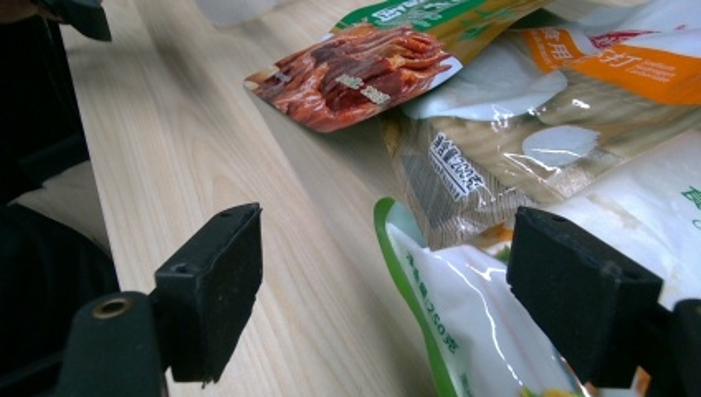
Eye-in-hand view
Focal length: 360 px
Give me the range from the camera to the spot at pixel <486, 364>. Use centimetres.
Approx. 10.7 centimetres.
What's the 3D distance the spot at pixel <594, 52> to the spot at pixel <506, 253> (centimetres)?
Approx. 18.1 centimetres.
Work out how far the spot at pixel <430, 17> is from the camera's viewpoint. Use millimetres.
Approx. 234 millimetres.
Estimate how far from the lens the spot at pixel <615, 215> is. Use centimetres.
Approx. 12.4 centimetres.
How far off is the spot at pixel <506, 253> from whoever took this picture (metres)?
Approx. 0.110 metres.
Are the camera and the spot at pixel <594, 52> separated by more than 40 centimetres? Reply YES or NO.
NO.
